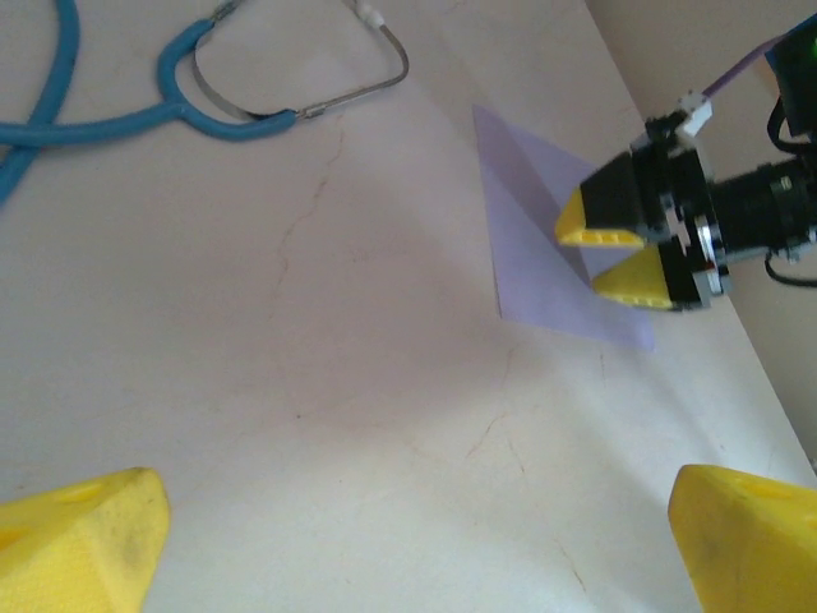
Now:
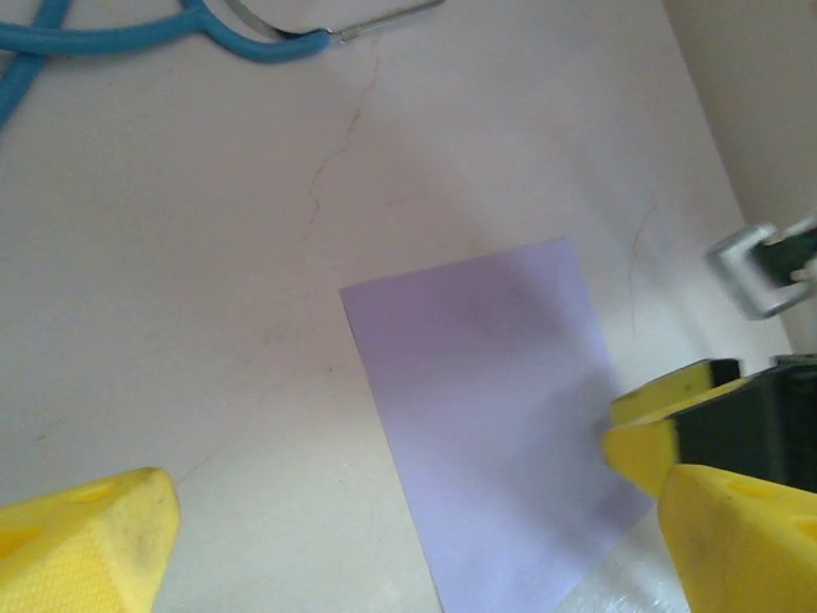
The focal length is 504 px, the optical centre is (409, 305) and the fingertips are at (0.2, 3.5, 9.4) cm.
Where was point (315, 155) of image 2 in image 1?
[284, 220]
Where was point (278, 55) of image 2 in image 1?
[250, 134]
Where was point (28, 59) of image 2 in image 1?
[23, 151]
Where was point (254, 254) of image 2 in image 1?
[226, 312]
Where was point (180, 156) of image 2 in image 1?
[159, 227]
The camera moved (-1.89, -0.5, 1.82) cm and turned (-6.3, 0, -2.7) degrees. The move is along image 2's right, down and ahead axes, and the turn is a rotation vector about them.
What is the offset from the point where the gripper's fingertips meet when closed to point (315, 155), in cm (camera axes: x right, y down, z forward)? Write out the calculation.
Match in image 1: (284, 220)
Lens distortion: small
With the camera's turn undone = (284, 220) rotated by (6.3, 0, 2.7) degrees = (286, 156)
Parallax in x = 286 − 315 = -29 px
Pixels from centre = 286 − 409 = -123 px
Depth = (focal length × move right − pixels from centre × move ahead) ÷ parallax = (504 × (-1.89) − (-123) × 1.82) ÷ (-29) = (-952.56 − (-223.86)) ÷ (-29) = -728.7 ÷ (-29) = 25.1 cm
Right of the camera = (x − centre x) × depth ÷ focal length = (315 − 409) × 25.1 ÷ 504 = -4.7 cm
Down from the camera = (y − centre y) × depth ÷ focal length = (155 − 305) × 25.1 ÷ 504 = -7.5 cm
Offset = (right, down, depth) − fingertips = (-4.7, -7.5, 25.1) − (0.2, 3.5, 9.4) = (-4.9, -11.0, 15.7) cm
Is that point where the fingertips would close? no
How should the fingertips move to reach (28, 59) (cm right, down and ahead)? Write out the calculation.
Match in image 1: (23, 151)
Lens distortion: small, but the parallax is too slight for a reliable depth
Depth ≈ 17.9 cm
Right of the camera ≈ -13.7 cm
Down from the camera ≈ -8.9 cm
Offset = (right, down, depth) − fingertips = (-13.7, -8.9, 17.9) − (0.2, 3.5, 9.4) = (-13.9, -12.4, 8.5) cm
Is that point where the fingertips would close? no
